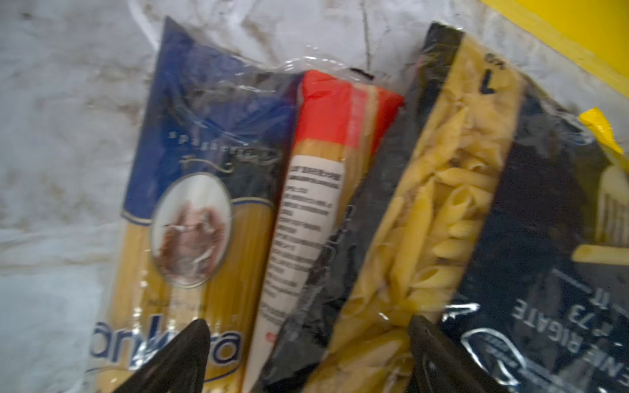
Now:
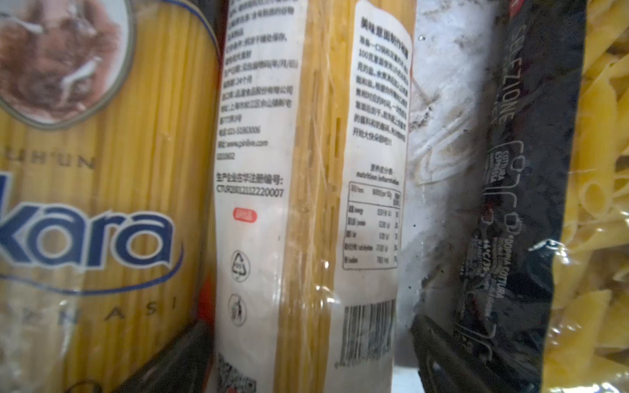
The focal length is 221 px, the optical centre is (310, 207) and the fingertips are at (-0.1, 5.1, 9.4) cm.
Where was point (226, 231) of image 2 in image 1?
[260, 346]
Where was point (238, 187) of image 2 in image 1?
[273, 318]
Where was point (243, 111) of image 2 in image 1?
[285, 267]
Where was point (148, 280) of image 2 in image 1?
[225, 373]
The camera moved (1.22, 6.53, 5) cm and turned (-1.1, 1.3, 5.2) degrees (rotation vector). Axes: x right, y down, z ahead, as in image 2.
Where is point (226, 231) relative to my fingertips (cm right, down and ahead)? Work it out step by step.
Same point in image 1: (260, 346)
Lens distortion: small, but non-square pixels can throw off triangulation
Depth by eye ≈ 8.2 cm
Right of the camera = (x - centre x) × depth / focal length = (226 - 310) × 8.2 / 221 = -3.1 cm
Down from the camera = (y - centre y) × depth / focal length = (231 - 207) × 8.2 / 221 = 0.9 cm
From the fingertips = (right, down, depth) - fingertips = (-3.1, 0.9, 8.2) - (-0.1, 5.1, 9.4) = (-3.0, -4.2, -1.2) cm
If I closed now, would that point be between the fingertips? no
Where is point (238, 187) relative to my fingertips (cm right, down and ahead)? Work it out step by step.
Same point in image 1: (273, 318)
Lens distortion: small, but non-square pixels can throw off triangulation
Depth by eye ≈ 8.0 cm
Right of the camera = (x - centre x) × depth / focal length = (238 - 310) × 8.0 / 221 = -2.6 cm
Down from the camera = (y - centre y) × depth / focal length = (187 - 207) × 8.0 / 221 = -0.7 cm
From the fingertips = (right, down, depth) - fingertips = (-2.6, -0.7, 8.0) - (-0.1, 5.1, 9.4) = (-2.5, -5.8, -1.4) cm
If I closed now, would that point be between the fingertips? no
